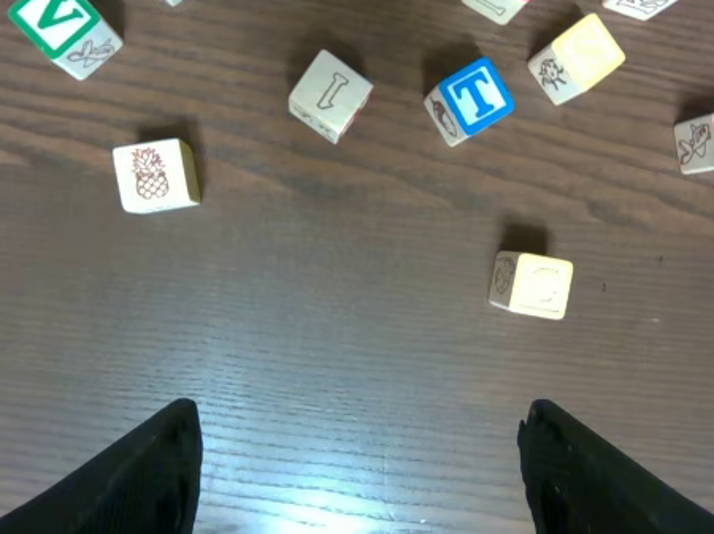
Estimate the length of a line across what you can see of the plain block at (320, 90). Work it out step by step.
Actual span ≈ 3.0 cm
Endpoints: (303, 78), (354, 115)
Span in the image = √((354 - 303)² + (115 - 78)²) = 63 px
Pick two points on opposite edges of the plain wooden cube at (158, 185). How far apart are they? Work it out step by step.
Actual span ≈ 3.1 cm
Endpoints: (151, 143), (162, 209)
Span in the image = √((162 - 151)² + (209 - 143)²) = 67 px
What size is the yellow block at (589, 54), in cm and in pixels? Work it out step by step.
Actual span ≈ 2.9 cm
Endpoints: (571, 29), (605, 75)
Span in the image = √((605 - 571)² + (75 - 29)²) = 57 px
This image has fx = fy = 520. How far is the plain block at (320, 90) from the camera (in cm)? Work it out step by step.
Distance from the camera = focal length · actual span / span in the image = 520 · 3.0 / 63 = 24.8 cm
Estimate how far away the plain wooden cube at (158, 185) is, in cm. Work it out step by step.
Distance from the camera = focal length · actual span / span in the image = 520 · 3.1 / 67 = 24.1 cm
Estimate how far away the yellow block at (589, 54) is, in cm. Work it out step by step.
Distance from the camera = focal length · actual span / span in the image = 520 · 2.9 / 57 = 26.5 cm
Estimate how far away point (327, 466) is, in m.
0.28
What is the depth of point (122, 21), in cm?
26.3
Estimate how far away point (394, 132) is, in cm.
27.9
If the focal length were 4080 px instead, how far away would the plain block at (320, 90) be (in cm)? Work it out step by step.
Distance from the camera = focal length · actual span / span in the image = 4080 · 3.0 / 63 = 194.3 cm
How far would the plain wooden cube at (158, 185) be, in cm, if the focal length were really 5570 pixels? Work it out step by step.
Distance from the camera = focal length · actual span / span in the image = 5570 · 3.1 / 67 = 257.7 cm
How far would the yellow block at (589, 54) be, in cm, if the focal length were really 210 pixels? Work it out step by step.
Distance from the camera = focal length · actual span / span in the image = 210 · 2.9 / 57 = 10.7 cm
